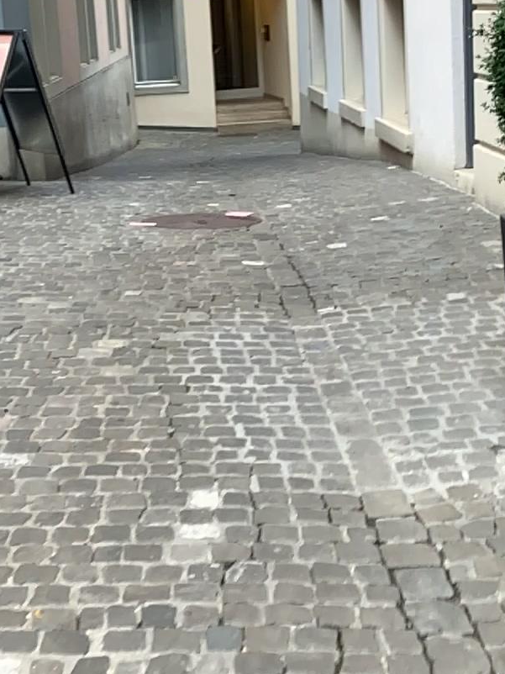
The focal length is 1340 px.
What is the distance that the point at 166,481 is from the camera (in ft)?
12.4

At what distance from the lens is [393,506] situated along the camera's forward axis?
11.9 ft

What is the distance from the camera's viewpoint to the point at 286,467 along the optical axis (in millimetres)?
3861

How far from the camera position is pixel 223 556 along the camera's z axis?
3.33 m

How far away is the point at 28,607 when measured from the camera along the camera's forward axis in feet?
10.1
